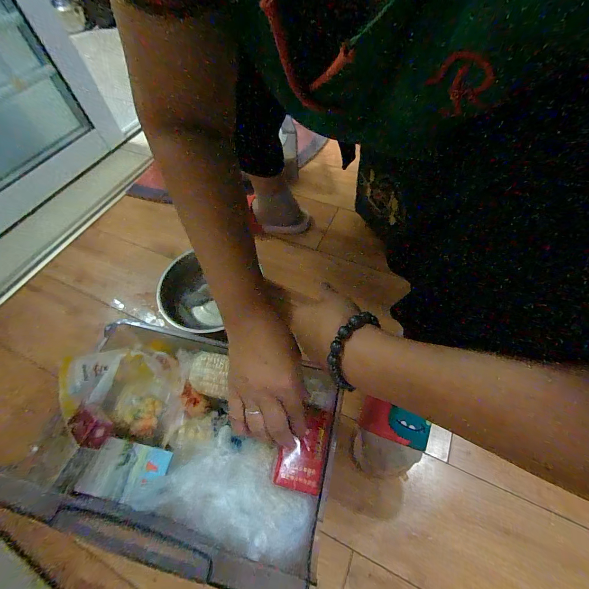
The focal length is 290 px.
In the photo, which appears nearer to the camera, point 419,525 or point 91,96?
point 419,525

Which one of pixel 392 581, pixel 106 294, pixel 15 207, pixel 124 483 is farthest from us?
pixel 15 207

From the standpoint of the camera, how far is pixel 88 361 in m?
0.372

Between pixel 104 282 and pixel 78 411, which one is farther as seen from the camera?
pixel 104 282

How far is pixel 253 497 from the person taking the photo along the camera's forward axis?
0.957 feet

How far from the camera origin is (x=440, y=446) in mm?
463

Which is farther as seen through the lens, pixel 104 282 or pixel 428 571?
pixel 104 282

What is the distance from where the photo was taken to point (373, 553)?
0.398m

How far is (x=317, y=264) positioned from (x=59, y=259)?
63.3 centimetres

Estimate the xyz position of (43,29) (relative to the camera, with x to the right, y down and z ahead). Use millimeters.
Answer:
(-597, -630, 680)

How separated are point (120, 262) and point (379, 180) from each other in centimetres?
63.5

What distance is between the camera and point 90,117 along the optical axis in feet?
2.701

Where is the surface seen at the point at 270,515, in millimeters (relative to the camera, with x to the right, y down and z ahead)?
(-24, 221, 285)

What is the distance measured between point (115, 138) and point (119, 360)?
847 mm

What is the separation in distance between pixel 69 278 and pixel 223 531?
66.6cm

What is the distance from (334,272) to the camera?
27.89 inches

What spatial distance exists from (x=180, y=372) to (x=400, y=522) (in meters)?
0.382

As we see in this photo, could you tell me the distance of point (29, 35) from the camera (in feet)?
2.153

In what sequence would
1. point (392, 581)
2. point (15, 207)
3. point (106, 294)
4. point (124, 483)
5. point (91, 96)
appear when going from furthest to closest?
point (91, 96), point (15, 207), point (106, 294), point (392, 581), point (124, 483)

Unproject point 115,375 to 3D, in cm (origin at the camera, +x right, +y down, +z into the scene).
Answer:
(-23.0, 10.4, 36.5)

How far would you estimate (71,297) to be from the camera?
25.47 inches

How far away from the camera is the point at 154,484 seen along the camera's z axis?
29.8 cm

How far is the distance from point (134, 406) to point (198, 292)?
295 millimetres
